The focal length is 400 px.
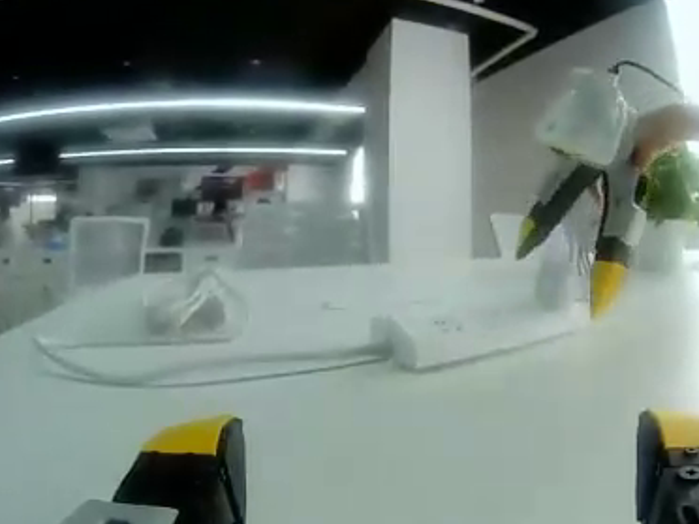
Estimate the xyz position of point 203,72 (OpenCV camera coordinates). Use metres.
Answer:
(-1.721, -2.037, 3.891)

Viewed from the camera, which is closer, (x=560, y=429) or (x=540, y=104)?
(x=560, y=429)

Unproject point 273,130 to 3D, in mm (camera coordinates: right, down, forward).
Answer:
(-965, -1558, 4598)

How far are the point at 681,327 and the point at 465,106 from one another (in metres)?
3.65

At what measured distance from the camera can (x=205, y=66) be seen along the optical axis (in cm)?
380.6

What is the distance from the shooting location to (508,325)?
0.32 m

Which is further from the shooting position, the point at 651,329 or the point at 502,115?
the point at 502,115

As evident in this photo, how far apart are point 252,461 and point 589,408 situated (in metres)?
0.18

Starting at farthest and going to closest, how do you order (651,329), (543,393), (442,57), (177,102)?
(177,102)
(442,57)
(651,329)
(543,393)

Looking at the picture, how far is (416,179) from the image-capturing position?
3.51m

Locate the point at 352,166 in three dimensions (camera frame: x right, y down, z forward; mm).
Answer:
(18, -1164, 4786)

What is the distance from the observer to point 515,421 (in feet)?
0.63

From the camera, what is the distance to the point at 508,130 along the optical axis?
3526mm

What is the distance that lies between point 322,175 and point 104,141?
2852mm

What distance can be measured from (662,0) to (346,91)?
3.56 metres

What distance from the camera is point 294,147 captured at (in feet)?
15.43

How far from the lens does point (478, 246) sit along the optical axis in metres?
3.89

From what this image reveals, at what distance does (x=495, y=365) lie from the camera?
27.8cm

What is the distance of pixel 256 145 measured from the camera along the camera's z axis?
4610 millimetres

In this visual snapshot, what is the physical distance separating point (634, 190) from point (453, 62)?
12.232 ft

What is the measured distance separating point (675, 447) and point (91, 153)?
17.345 feet

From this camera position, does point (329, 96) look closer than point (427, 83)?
No

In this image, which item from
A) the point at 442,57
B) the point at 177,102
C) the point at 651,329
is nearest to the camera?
the point at 651,329
